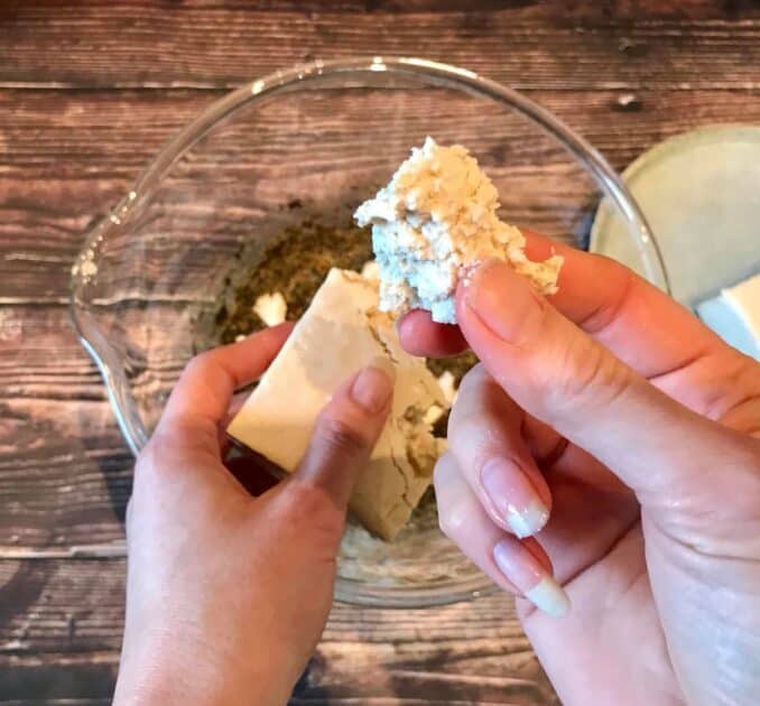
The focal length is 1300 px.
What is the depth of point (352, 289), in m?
0.461
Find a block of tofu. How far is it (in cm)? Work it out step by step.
Position in the image: (322, 372)
Endpoints: (311, 305), (400, 527)
Size in the image = √((400 − 311)² + (527 − 305)²) = 239 px
True size ≈ 8.5 cm
Distance from the camera = focal length × true size ÷ size in the image = 1300 × 8.5 ÷ 239 = 46.2 cm
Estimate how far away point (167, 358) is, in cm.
50.3
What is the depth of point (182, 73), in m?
0.522
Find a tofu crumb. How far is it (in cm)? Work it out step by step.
Position in the image: (442, 231)
Endpoints: (379, 191), (554, 291)
Size in the image = √((554 − 379)² + (291 − 191)²) = 202 px
True size ≈ 5.3 cm
Distance from the camera = focal length × true size ÷ size in the image = 1300 × 5.3 ÷ 202 = 34.1 cm
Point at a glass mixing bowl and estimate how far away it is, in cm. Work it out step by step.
Position in the image: (300, 183)
Endpoints: (103, 371), (538, 107)
Size in the image = √((538 − 103)² + (371 − 107)²) = 509 px
True size ≈ 20.0 cm
Distance from the camera = focal length × true size ÷ size in the image = 1300 × 20.0 ÷ 509 = 51.1 cm
